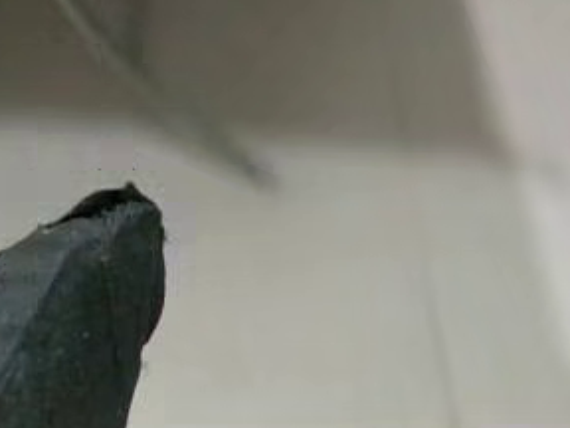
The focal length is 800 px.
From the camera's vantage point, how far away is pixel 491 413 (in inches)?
37.35

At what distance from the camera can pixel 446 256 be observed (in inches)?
41.26

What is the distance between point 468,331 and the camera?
3.269 ft

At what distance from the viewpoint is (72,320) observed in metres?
0.077

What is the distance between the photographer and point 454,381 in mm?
962

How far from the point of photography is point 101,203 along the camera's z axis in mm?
107

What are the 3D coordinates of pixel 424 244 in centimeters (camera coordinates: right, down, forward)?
(18.1, 3.9, 105.2)

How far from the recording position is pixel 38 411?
6.8cm

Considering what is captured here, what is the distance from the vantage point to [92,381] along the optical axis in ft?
0.262

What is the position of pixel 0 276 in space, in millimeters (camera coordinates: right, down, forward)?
(-29, 6, 87)

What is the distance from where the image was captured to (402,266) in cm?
102.9
